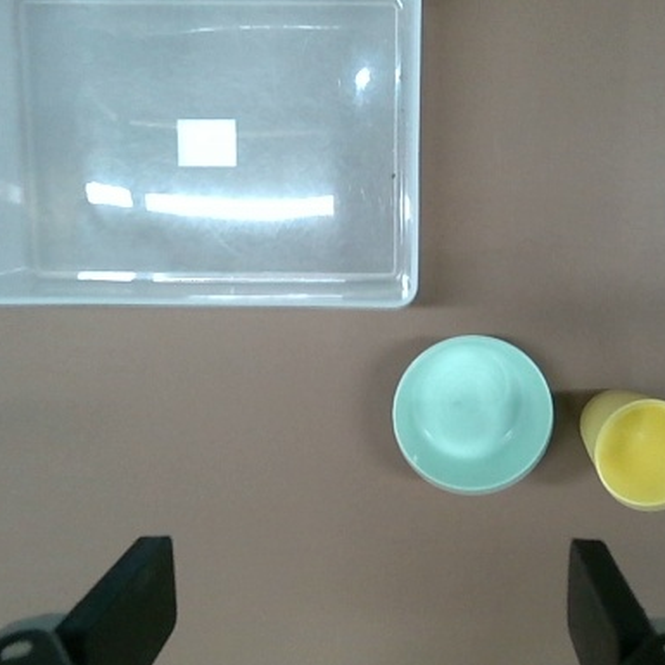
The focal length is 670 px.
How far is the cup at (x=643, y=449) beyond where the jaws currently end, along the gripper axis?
~13.4 inches.
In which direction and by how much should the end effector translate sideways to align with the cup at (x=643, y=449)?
Right 7.3 inches.
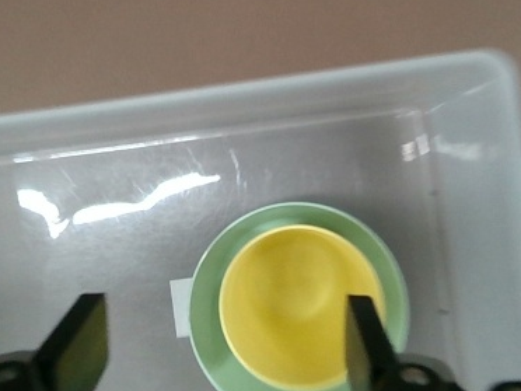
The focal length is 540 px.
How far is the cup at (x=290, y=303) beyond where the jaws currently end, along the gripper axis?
~6.5 inches.
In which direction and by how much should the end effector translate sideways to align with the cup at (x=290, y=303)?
Right 1.2 inches.
